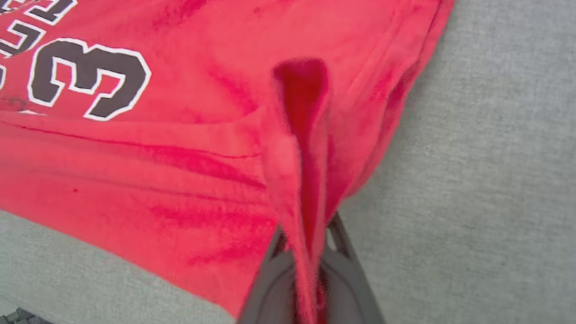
Farther one, the spot at pixel x=456, y=260 or the spot at pixel x=147, y=274? I'd go with the spot at pixel x=147, y=274.
Identify the one closer to the camera: the spot at pixel x=402, y=49 or the spot at pixel x=87, y=237. The spot at pixel x=402, y=49 is nearer.
Is the spot at pixel x=52, y=195 or the spot at pixel x=247, y=183 the nearer one? The spot at pixel x=247, y=183 is closer.
Compute the depth of the spot at pixel x=246, y=189 in camera coordinates. Use millimetres. Its depth is about 161 millimetres.
Determine the distance from the spot at pixel x=52, y=195 to the spot at pixel x=147, y=274. Use millimetres. Straight line: 75 millimetres.
